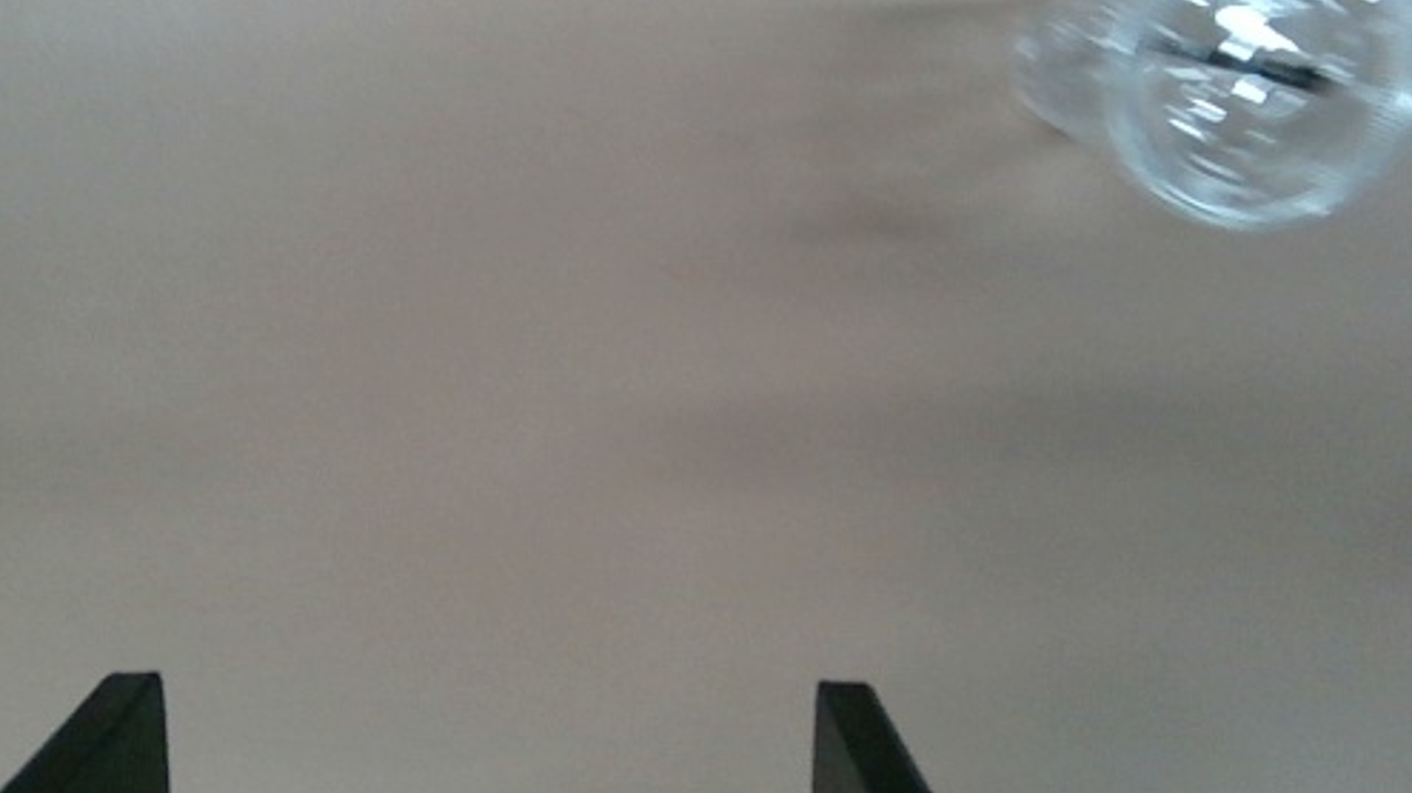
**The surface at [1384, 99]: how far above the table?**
14.0 cm.

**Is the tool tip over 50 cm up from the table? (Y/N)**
N.

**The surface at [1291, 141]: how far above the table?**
13.8 cm.

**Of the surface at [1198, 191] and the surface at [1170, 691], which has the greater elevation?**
The surface at [1198, 191].

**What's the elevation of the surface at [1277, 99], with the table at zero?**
13.6 cm.

